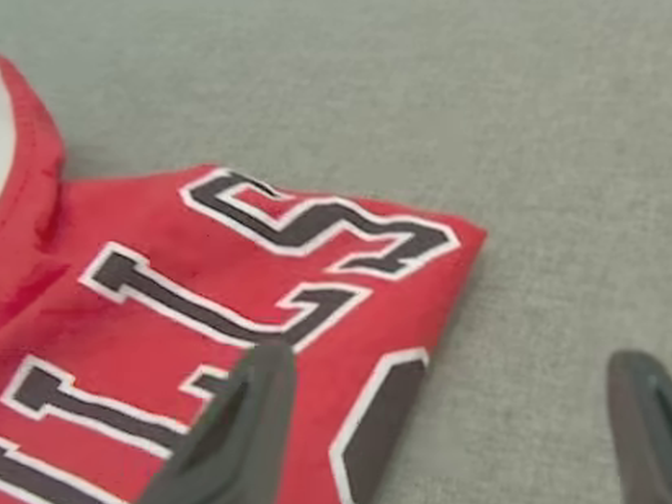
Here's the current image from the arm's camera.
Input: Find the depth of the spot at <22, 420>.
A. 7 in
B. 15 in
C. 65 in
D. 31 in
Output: A
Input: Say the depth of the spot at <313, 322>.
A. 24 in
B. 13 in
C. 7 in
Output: C
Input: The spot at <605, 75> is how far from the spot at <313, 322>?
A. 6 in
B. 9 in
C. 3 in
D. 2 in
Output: A
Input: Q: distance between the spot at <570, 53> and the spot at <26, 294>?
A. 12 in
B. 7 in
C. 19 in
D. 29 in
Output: B
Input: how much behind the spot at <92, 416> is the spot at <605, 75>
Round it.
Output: 3 in
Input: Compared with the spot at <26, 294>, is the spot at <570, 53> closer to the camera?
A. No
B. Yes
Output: A
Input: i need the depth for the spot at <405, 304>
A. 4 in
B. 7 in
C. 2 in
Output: B
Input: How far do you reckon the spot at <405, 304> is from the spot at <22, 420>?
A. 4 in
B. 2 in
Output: A
